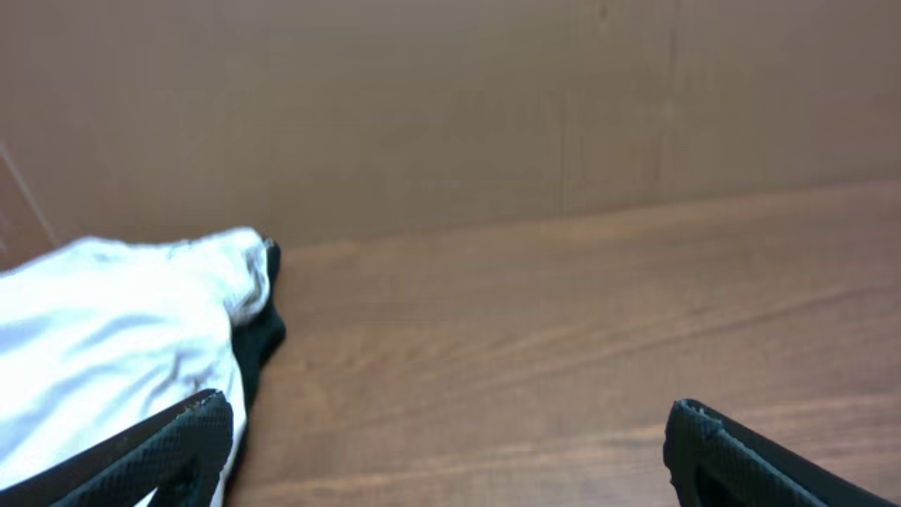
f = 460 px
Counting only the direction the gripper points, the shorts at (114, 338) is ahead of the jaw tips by 183 millimetres.
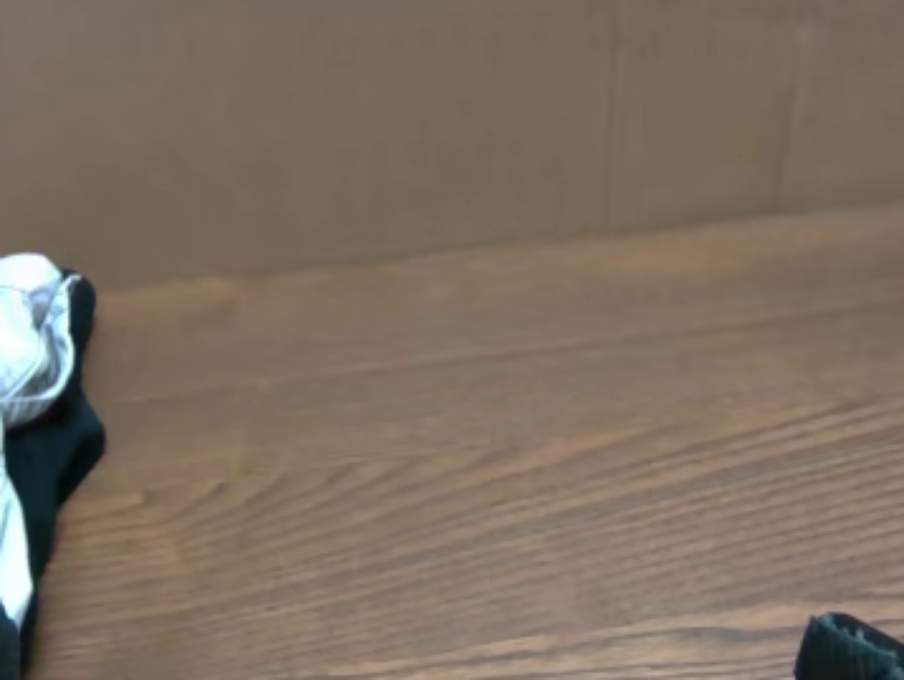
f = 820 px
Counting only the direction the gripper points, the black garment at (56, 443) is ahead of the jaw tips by 266 millimetres.
